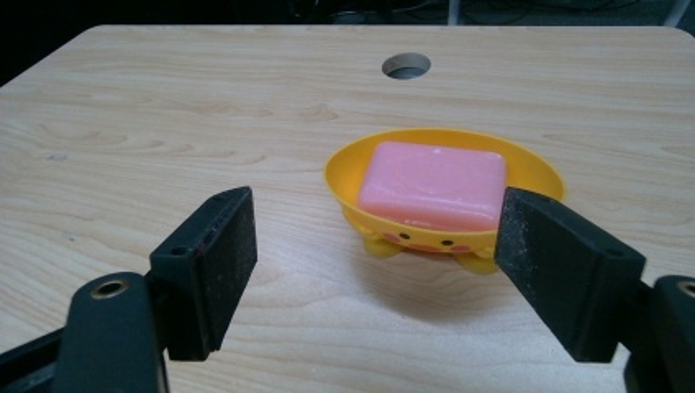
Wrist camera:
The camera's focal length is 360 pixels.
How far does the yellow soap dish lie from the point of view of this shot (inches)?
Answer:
In this image, the depth of the yellow soap dish is roughly 8.6 in.
